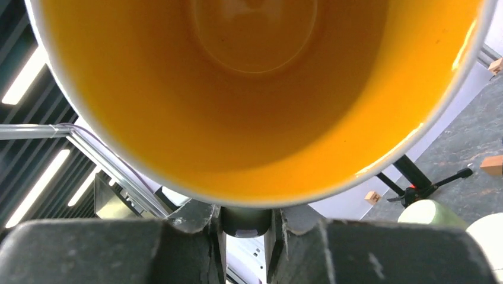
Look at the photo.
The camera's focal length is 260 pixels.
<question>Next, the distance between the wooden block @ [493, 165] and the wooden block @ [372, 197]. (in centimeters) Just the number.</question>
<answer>33.6</answer>
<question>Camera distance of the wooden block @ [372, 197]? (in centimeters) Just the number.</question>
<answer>74.6</answer>
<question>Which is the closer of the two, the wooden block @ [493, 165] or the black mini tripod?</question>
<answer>wooden block</answer>
